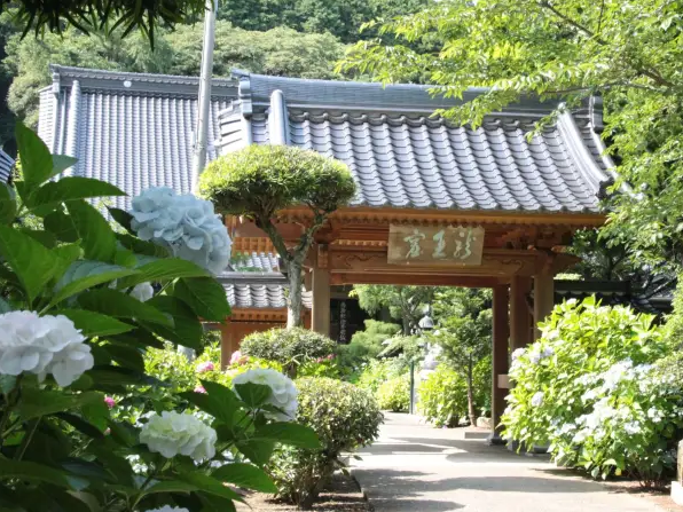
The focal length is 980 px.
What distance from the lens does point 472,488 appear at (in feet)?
24.0

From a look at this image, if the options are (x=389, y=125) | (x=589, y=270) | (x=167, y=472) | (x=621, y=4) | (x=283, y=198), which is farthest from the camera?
(x=589, y=270)

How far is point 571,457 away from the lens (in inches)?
327

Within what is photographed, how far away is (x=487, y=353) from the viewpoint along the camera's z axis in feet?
51.4

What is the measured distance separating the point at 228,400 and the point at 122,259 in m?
0.36

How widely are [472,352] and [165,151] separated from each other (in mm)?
7939

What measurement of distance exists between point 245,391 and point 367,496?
5.57 m

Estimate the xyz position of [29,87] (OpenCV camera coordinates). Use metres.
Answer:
(-8.56, -4.63, 27.29)

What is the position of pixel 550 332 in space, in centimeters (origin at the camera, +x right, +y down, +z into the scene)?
(190, 70, 881)

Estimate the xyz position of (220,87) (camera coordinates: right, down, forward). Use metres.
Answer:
(-2.70, -3.77, 22.04)

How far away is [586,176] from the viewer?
9848 millimetres

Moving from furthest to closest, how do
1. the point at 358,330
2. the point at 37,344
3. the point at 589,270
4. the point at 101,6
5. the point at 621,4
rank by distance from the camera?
the point at 358,330 → the point at 589,270 → the point at 621,4 → the point at 101,6 → the point at 37,344

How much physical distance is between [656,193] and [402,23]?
3056 millimetres

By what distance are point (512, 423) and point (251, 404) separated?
779cm

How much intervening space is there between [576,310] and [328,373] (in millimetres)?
2558

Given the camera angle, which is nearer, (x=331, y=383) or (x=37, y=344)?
(x=37, y=344)

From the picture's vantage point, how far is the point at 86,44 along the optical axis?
95.8 feet

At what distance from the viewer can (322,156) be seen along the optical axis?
25.7 ft

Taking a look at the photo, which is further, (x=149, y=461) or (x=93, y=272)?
(x=149, y=461)

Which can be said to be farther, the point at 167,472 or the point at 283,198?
the point at 283,198

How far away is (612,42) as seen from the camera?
6180 millimetres

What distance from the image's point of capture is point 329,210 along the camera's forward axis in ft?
26.1

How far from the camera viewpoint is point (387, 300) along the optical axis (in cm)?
2129
